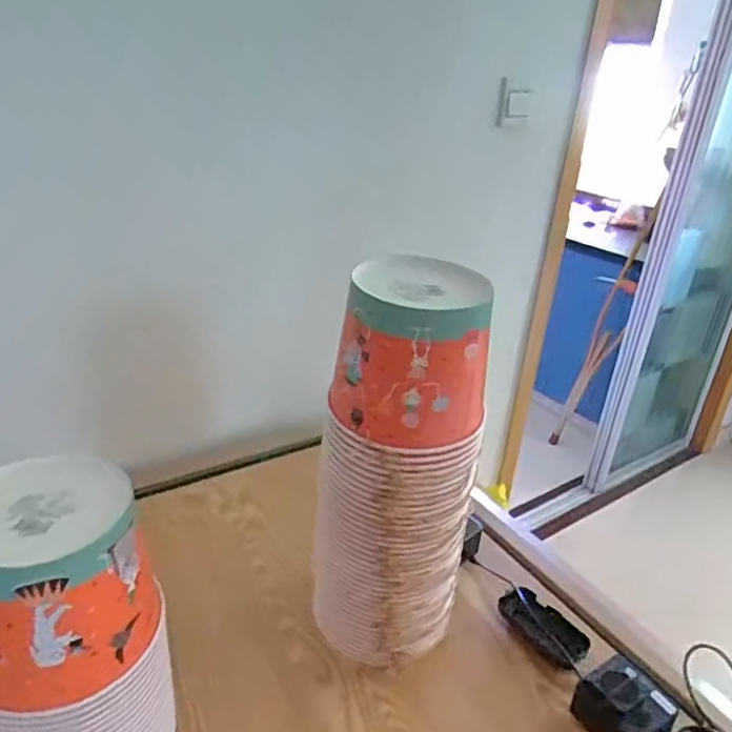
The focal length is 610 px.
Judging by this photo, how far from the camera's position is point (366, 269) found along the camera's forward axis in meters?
0.56

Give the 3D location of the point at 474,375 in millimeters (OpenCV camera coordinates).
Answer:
(98, 9, 550)

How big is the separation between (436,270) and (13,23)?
51.6 centimetres

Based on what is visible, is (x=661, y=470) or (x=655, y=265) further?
(x=661, y=470)

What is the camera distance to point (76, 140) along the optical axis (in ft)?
2.28

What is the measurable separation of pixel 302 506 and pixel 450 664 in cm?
28.8

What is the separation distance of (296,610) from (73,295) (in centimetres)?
48.3

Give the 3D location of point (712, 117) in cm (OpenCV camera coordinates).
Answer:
(99.3, -71.3, 175.2)

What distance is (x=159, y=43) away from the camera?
1.875ft

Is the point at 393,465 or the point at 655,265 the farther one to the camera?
the point at 655,265

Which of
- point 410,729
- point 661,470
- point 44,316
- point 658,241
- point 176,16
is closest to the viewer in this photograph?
point 176,16

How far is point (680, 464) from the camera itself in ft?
8.28

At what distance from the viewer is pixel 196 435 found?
91.7 centimetres

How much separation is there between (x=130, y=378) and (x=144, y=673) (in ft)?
1.33

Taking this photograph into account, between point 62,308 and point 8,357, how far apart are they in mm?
108

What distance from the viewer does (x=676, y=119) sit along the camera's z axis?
234.4 cm

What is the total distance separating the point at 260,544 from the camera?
2.685ft

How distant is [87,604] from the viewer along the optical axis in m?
0.44

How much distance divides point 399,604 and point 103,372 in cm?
50.3

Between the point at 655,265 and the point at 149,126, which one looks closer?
the point at 149,126

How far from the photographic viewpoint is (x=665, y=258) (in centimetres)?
198.8

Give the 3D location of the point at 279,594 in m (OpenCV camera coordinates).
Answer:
(-0.106, 0.280, 0.748)

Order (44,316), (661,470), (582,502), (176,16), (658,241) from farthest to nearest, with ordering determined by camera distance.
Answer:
(661,470), (582,502), (658,241), (44,316), (176,16)
